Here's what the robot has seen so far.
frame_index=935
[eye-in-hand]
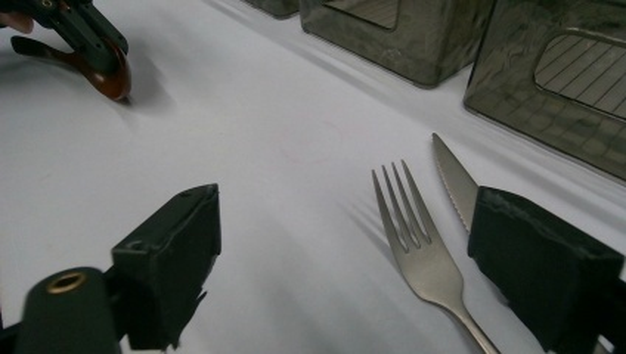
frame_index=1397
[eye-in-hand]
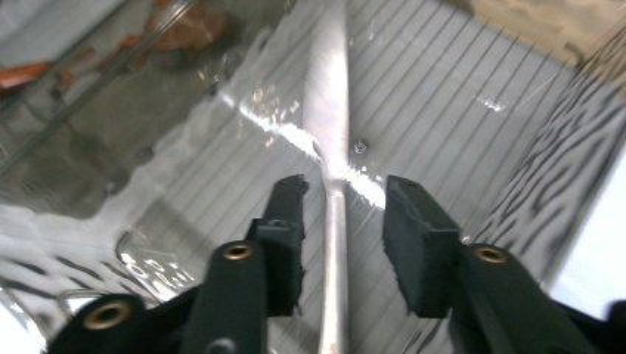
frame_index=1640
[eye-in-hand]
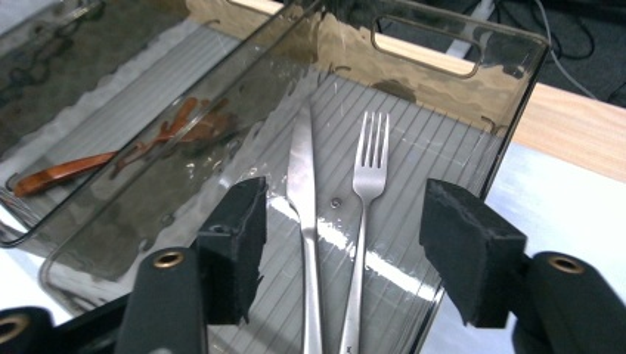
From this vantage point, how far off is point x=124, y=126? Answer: 11.4 in or so.
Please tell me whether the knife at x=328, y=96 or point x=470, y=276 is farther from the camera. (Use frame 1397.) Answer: My answer is the knife at x=328, y=96.
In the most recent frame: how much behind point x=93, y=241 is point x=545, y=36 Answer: It's 42.0 in farther away.
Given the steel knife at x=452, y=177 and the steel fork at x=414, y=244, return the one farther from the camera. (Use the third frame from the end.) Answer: Farther: the steel knife
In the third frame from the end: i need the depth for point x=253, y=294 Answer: About 5.3 in.
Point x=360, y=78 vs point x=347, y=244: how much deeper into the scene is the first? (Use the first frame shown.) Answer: Depth difference is 3.6 in.
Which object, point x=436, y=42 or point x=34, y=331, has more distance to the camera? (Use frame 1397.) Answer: Point x=436, y=42 sits farther back.
